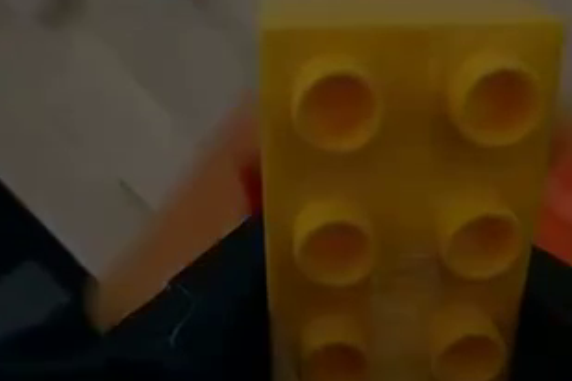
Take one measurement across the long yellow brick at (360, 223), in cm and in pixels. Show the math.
Physical size ≈ 3.2 cm
Edges: (265, 223), (534, 223)
Size in pixels = 534 - 265 = 269 px
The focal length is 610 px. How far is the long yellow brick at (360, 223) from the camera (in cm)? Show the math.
Distance from the camera = focal length · physical size / size in pixels = 610 · 3.2 / 269 = 7.3 cm
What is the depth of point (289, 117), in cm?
6.7
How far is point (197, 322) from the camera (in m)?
0.065
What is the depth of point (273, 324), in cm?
7.7
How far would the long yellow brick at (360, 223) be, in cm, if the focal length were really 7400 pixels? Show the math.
Distance from the camera = focal length · physical size / size in pixels = 7400 · 3.2 / 269 = 88.0 cm
